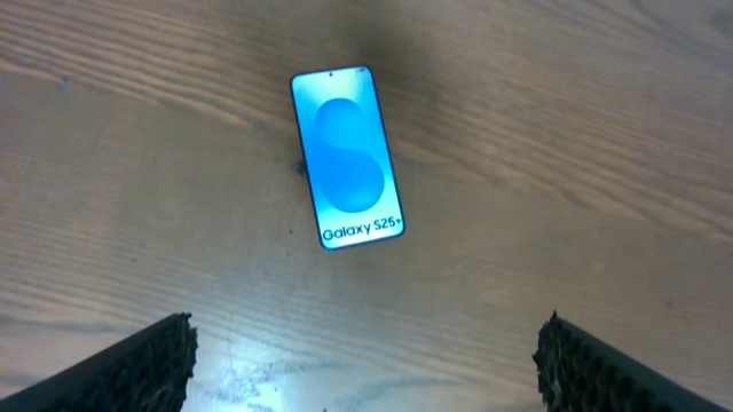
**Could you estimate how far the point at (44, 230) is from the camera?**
29.2 centimeters

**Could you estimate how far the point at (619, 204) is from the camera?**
37.0 centimeters

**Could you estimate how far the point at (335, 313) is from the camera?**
31.8 centimeters

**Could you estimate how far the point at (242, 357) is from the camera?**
30.3 centimeters

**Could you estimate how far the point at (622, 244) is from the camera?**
36.6 centimeters

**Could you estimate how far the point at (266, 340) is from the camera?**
30.7 centimeters

